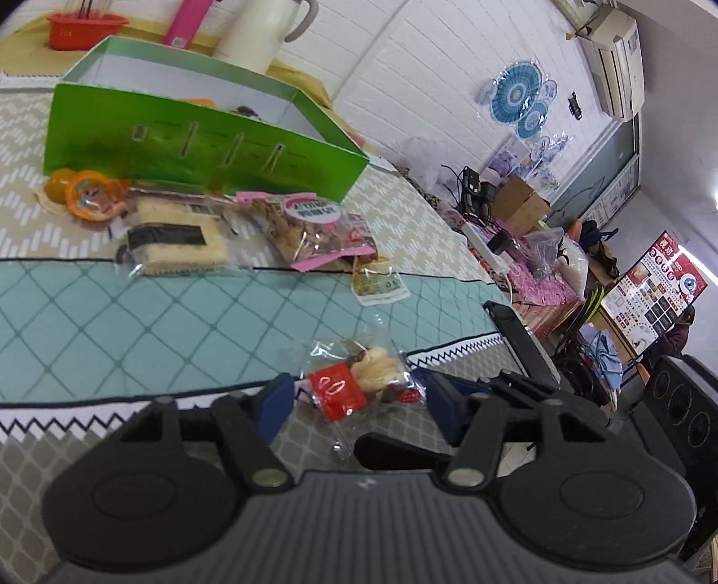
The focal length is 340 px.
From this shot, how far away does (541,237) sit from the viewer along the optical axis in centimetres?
126.0

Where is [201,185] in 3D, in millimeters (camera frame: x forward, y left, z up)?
(226, 131, 88)

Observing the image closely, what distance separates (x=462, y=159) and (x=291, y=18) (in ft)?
3.191

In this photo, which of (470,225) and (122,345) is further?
(470,225)

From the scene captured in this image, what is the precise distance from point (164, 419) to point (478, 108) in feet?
4.386

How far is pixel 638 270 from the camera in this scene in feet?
6.595

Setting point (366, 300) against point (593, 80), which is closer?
point (366, 300)

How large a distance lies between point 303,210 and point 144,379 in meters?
0.154

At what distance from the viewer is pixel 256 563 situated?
3.6cm

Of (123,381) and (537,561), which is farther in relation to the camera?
(123,381)

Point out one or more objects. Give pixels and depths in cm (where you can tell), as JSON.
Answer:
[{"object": "red basket", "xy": [85, 29]}, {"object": "red label", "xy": [354, 382], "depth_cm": 16.5}]

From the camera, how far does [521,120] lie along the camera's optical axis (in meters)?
1.236

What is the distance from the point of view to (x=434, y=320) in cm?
30.4

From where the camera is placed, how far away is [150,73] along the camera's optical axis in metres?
0.258

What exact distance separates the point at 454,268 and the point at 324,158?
0.239 metres

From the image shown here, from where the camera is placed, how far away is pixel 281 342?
0.606ft

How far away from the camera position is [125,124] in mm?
152

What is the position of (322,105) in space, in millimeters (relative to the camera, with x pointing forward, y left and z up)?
(759, 122, 499)
